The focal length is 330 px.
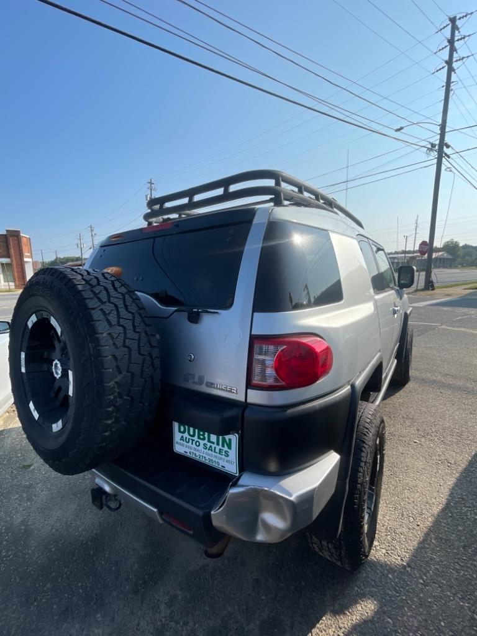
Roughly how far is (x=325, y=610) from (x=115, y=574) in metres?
1.17

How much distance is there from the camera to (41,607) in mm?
1726

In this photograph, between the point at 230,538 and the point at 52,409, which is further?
the point at 52,409

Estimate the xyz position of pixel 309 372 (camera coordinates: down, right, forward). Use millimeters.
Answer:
(246, 319, 1489)

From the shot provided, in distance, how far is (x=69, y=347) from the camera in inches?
60.7

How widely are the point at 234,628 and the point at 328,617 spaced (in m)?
0.47

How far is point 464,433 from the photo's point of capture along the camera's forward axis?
3.40m

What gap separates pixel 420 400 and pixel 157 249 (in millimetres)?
3854

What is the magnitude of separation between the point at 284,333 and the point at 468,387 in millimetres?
4486

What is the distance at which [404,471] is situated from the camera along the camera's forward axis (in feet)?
9.21

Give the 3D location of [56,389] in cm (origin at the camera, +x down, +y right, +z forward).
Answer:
(41, -106, 194)

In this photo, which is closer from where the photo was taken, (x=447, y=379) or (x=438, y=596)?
(x=438, y=596)

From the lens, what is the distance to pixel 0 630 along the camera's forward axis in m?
1.61

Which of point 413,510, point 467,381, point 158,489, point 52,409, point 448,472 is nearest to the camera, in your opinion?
point 158,489

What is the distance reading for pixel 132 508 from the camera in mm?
2459

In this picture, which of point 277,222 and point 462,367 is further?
point 462,367

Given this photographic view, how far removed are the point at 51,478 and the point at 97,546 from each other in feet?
3.33

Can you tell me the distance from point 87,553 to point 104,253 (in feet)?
6.70

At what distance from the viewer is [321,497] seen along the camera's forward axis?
4.73 feet

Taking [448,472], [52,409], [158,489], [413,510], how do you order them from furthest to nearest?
[448,472] → [413,510] → [52,409] → [158,489]

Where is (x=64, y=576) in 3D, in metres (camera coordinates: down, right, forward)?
(1.48, -0.99, 1.90)

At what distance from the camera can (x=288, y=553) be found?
6.64 feet

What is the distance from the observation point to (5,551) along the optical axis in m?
2.09
